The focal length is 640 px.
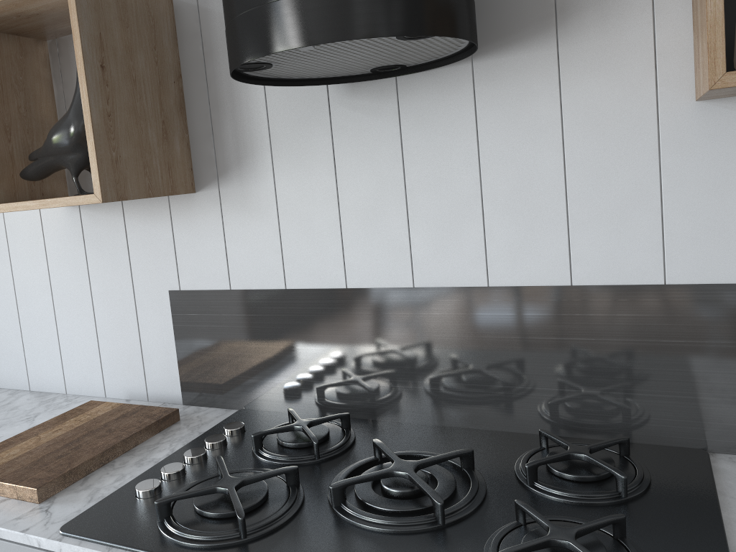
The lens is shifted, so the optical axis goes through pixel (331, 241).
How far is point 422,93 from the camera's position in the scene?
124cm

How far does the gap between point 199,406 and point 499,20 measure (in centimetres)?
113

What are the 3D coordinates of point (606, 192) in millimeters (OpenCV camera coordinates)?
(486, -88, 1124)

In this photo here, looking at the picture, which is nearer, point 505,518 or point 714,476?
point 505,518

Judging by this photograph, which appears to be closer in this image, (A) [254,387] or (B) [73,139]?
(B) [73,139]

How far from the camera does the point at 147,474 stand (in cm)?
123

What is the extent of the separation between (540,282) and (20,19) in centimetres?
128

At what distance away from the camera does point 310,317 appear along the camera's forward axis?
1424 millimetres

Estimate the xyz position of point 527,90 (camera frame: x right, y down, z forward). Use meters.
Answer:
(0.36, -0.28, 1.16)

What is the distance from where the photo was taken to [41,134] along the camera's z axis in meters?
1.64

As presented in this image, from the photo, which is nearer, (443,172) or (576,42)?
(576,42)

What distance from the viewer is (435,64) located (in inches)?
47.2

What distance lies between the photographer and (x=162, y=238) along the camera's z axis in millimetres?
1584

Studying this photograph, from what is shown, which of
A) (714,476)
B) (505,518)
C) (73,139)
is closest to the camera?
(505,518)

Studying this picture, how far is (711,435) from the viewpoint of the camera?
110cm

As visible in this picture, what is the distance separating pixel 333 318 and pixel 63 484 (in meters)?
0.62

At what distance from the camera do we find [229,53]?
101 cm

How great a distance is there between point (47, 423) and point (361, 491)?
847 millimetres

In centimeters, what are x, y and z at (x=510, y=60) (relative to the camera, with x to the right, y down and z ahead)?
(33, -33, 116)

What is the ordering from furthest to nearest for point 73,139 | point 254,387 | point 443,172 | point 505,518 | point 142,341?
point 142,341
point 254,387
point 73,139
point 443,172
point 505,518

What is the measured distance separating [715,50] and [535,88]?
357mm

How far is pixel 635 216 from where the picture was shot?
3.64 feet

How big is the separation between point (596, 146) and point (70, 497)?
115 cm
